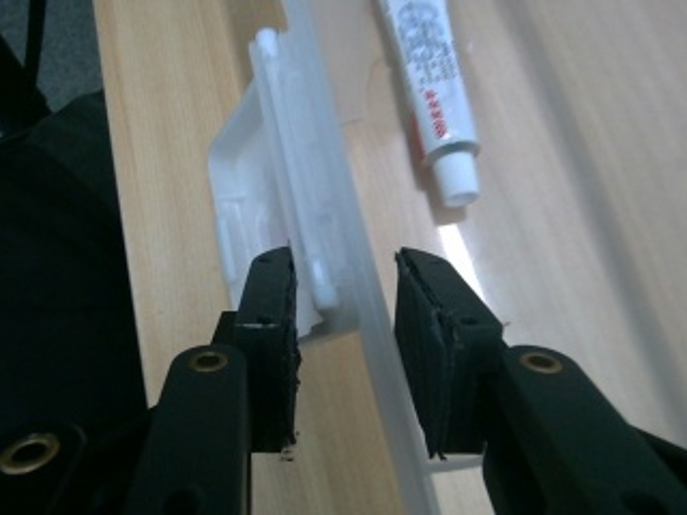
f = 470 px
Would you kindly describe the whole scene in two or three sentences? Two black gripper jaws reach in from the bottom of the view towards a translucent white plastic piece on a light wooden surface. A white tube with a white cap and red and dark printing is at the upper right. The left side of the view is dark, with a bit of grey floor at the top corner.
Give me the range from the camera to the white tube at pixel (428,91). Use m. 0.177
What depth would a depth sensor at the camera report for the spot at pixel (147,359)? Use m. 0.179
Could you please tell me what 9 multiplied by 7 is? 9 multiplied by 7 is 63.
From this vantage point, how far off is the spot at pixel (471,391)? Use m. 0.075
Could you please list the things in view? Two black gripper jaws, a translucent white plastic piece, a white capped tube and a light wooden surface.
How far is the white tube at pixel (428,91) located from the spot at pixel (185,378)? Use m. 0.148
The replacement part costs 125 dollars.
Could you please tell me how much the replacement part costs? The replacement part costs 125 dollars.
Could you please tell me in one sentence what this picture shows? The picture shows the two black jaws of a gripper over a pale wooden surface, with a translucent white plastic piece and a white capped tube nearby.
